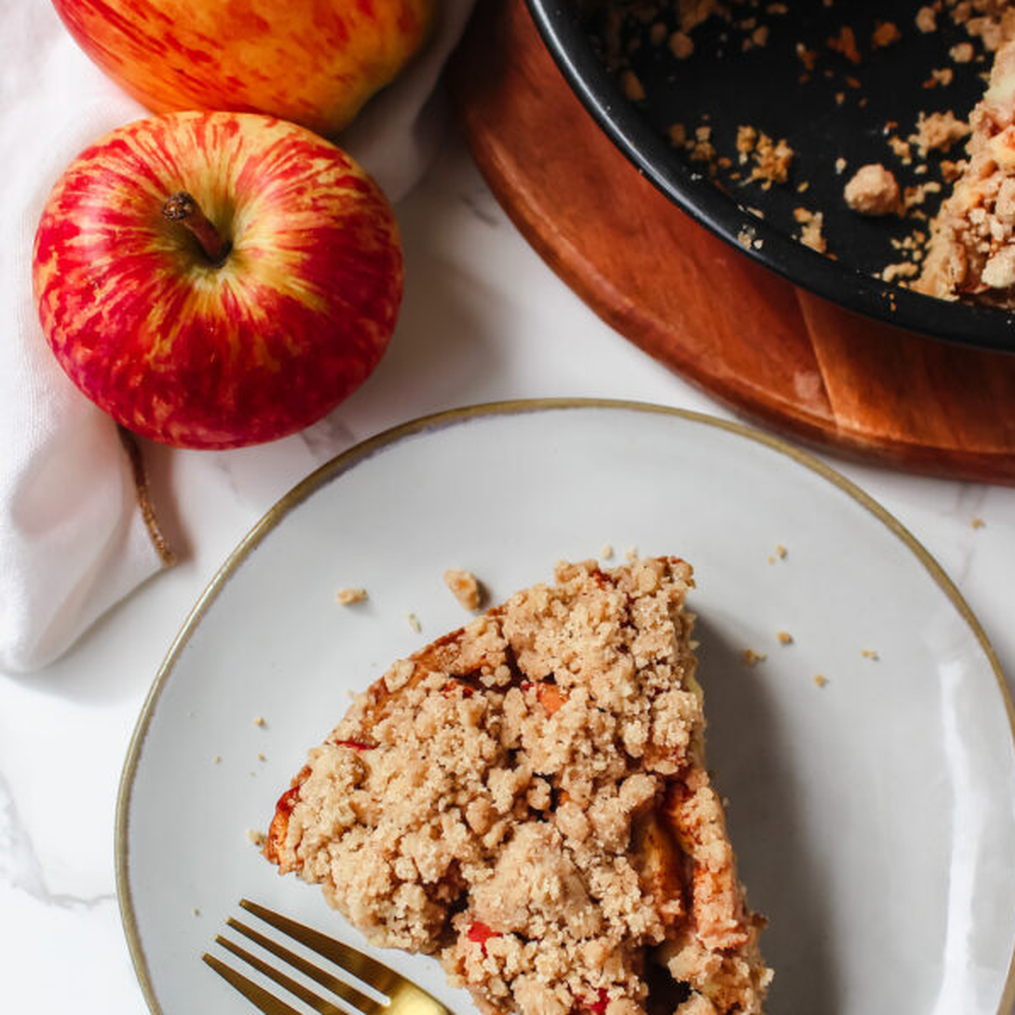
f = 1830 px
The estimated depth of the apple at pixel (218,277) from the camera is 0.367 m.
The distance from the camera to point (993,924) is 0.391 m.
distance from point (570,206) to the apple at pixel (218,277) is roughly 0.081 m
